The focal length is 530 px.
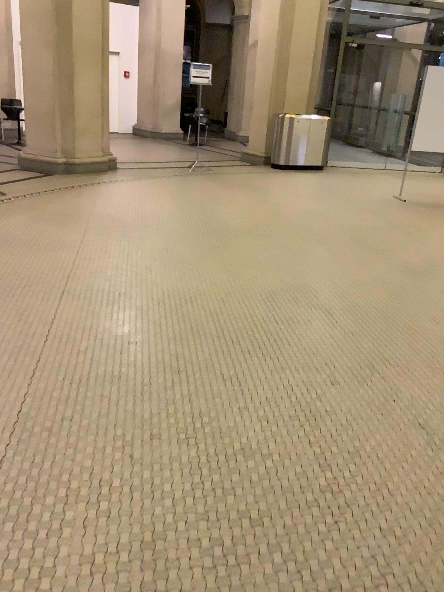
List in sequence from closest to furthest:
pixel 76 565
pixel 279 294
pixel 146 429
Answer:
1. pixel 76 565
2. pixel 146 429
3. pixel 279 294

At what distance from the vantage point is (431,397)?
2837 millimetres

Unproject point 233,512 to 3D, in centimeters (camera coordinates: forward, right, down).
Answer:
(196, 4, 80)

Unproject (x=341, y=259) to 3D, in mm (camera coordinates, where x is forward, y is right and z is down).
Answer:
(4984, 1123, -340)

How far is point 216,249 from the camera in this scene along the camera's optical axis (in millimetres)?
4973

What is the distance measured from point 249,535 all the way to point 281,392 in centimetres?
99

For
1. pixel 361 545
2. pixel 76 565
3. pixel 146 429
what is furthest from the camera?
pixel 146 429

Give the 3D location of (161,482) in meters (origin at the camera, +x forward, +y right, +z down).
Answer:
(2.08, -0.24, 0.73)

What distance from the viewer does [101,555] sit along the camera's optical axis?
68.8 inches

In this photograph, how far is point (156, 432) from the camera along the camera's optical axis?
2378mm

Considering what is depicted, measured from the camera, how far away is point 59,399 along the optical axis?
255 cm

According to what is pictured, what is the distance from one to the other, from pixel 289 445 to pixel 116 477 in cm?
77

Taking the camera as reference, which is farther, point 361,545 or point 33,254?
point 33,254

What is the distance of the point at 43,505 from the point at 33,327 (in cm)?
152

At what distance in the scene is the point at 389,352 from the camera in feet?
10.9

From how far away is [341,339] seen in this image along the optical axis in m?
3.42

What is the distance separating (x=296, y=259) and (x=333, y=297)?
2.83ft

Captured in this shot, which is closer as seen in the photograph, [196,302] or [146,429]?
[146,429]

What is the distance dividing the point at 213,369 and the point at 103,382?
60 cm

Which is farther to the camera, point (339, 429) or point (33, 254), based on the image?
point (33, 254)

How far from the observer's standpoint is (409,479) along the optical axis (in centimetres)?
221

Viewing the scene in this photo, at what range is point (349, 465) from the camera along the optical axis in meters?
2.27

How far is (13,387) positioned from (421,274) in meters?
3.60
